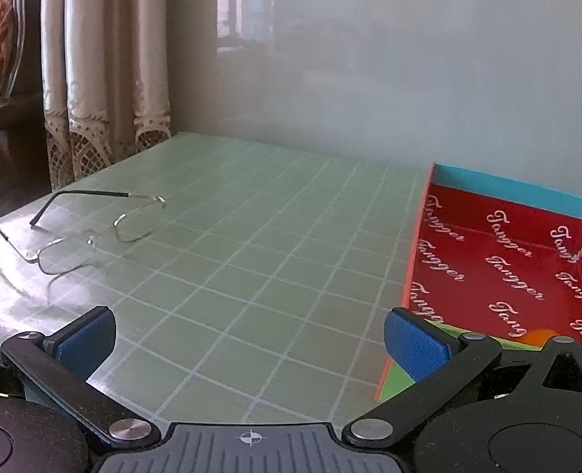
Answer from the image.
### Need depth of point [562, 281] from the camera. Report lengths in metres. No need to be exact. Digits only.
0.29

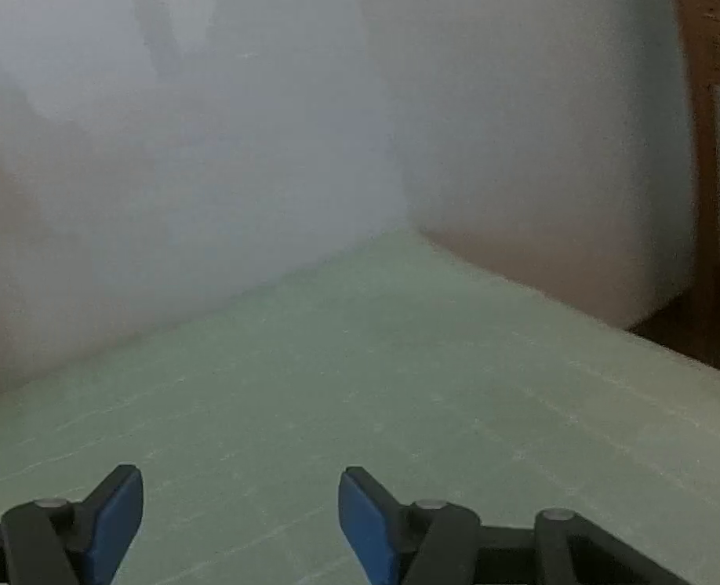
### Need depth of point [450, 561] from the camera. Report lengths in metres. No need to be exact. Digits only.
0.08

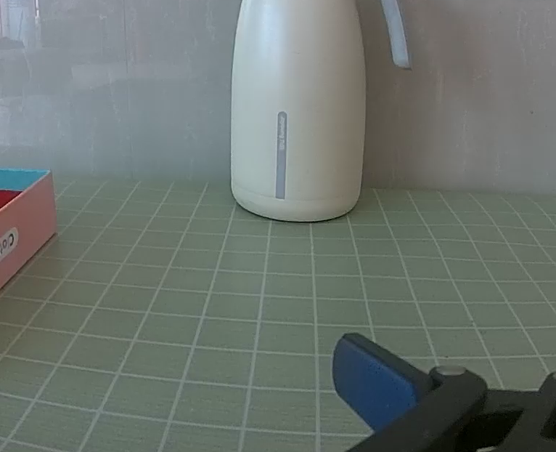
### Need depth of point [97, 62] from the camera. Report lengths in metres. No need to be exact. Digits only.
0.58

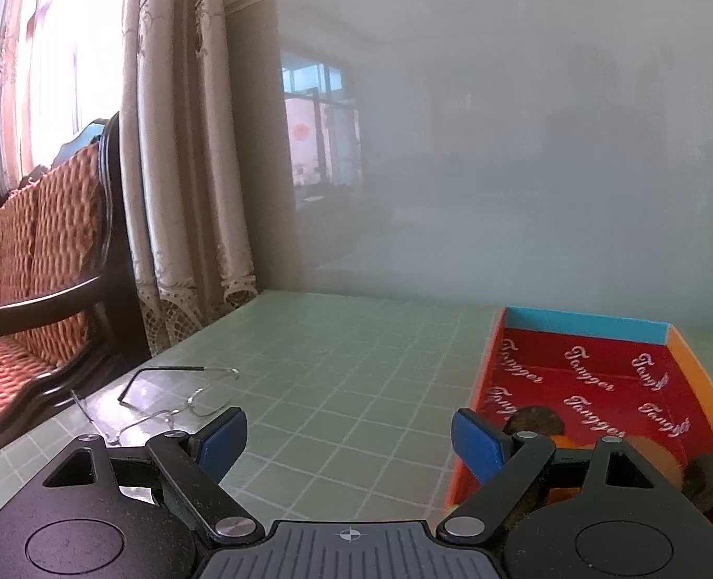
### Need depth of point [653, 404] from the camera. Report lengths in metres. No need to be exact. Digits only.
0.25

